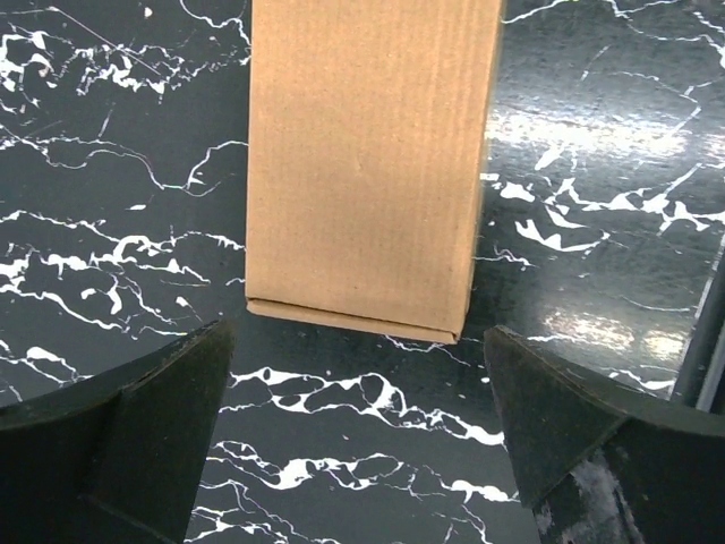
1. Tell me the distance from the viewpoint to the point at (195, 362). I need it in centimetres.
Roughly 11.6 cm.
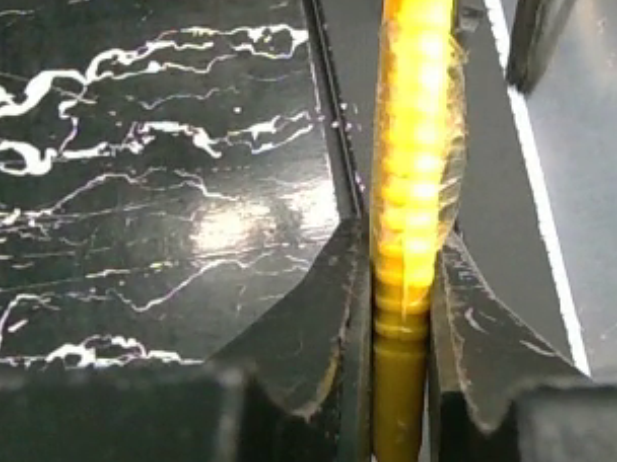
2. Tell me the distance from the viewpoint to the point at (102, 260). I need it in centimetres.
Roughly 51.0 cm.
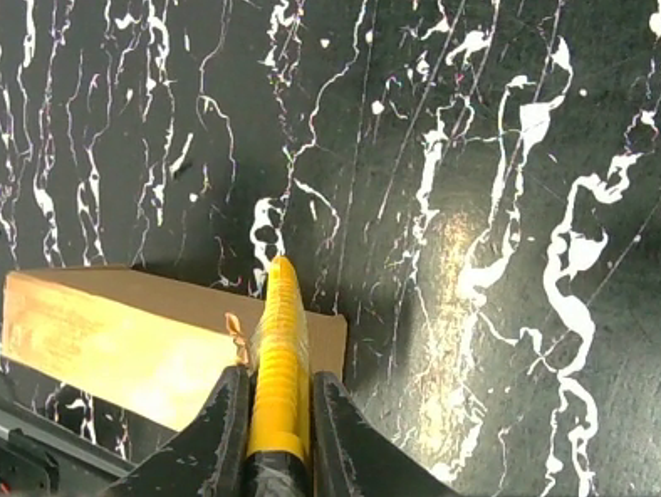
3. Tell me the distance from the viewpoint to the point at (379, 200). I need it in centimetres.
Roughly 34.6 cm.
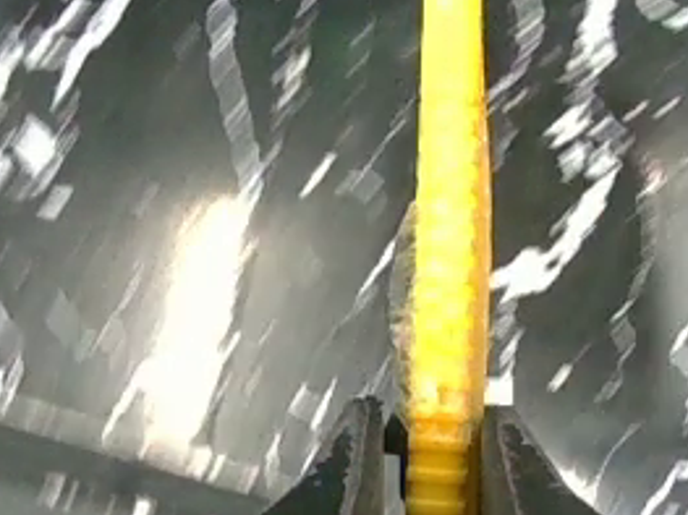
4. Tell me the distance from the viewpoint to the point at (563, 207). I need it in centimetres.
Roughly 27.2 cm.
